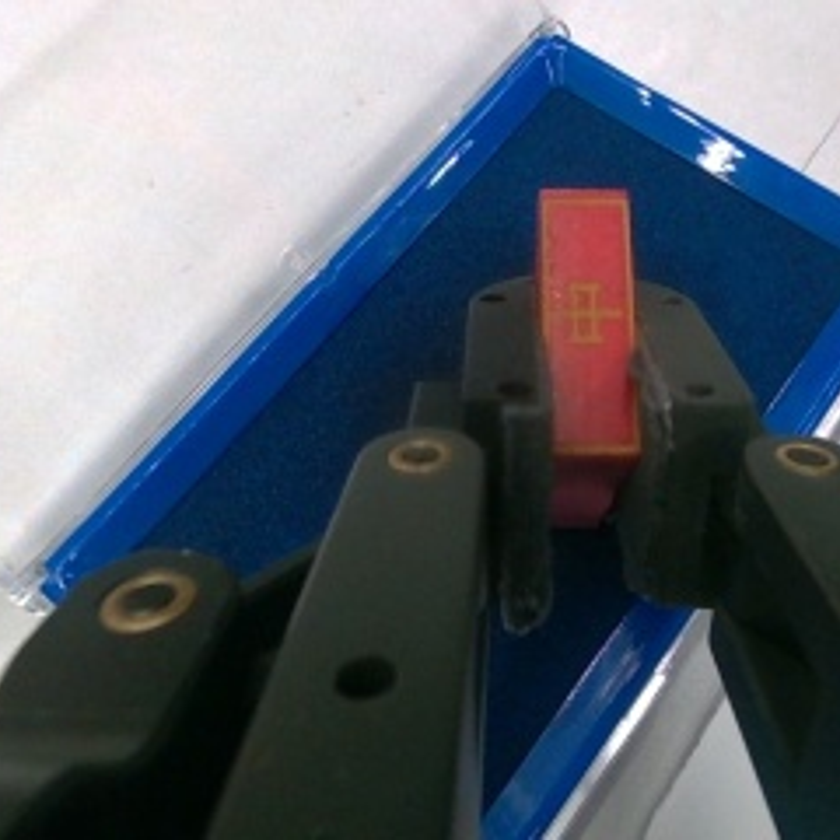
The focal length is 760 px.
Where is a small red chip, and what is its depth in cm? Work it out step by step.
Location: (586, 267)
Endpoints: (582, 189), (595, 524)
Size in the image = sqrt((595 - 582)^2 + (524 - 189)^2) = 335 px
True size ≈ 4.7 cm
Depth = focal length * true size / size in the image = 760 * 4.7 / 335 = 10.7 cm
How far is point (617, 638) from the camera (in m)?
0.110
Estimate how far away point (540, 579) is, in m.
0.090
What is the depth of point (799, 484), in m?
0.075
